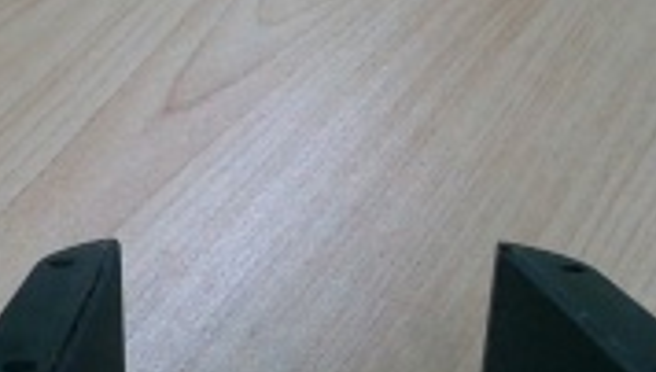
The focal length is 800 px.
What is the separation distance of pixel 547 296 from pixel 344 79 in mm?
87

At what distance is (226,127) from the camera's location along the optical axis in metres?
0.154

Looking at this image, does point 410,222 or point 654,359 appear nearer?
point 654,359

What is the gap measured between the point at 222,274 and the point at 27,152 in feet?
0.155

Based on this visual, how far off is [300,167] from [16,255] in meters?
0.054

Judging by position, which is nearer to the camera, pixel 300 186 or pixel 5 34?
pixel 300 186

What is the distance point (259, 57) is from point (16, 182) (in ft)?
0.182

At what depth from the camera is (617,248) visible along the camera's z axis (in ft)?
0.464

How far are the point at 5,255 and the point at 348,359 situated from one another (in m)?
0.062

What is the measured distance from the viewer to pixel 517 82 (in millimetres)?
165

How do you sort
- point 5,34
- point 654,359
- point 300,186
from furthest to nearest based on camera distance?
1. point 5,34
2. point 300,186
3. point 654,359

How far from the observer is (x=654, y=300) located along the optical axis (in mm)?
136

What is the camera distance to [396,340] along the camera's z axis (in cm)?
12.8

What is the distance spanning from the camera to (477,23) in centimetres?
17.5

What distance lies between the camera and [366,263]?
0.449ft

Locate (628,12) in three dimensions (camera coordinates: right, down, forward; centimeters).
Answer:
(6.2, -3.6, 18.0)

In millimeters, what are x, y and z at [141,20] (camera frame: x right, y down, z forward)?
(-41, -36, 172)

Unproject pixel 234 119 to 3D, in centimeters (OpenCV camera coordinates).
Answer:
(-1.9, -1.3, 15.6)

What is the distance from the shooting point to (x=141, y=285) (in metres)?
0.131

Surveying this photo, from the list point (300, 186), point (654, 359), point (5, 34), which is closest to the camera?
point (654, 359)

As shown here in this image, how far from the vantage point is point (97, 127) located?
0.501 feet

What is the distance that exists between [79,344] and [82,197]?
7.2cm

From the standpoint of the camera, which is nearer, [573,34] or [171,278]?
[171,278]
